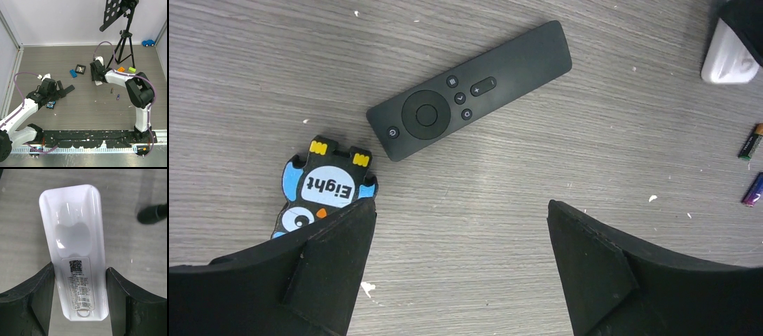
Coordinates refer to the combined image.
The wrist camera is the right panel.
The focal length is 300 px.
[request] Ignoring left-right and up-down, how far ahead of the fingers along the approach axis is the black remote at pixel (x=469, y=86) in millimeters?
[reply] Approximately 90 mm
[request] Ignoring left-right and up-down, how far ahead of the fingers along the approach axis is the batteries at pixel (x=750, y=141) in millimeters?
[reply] Approximately 151 mm
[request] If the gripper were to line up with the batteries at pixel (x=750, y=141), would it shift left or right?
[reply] Right
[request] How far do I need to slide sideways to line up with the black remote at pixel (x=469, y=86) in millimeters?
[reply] Right: 6 mm
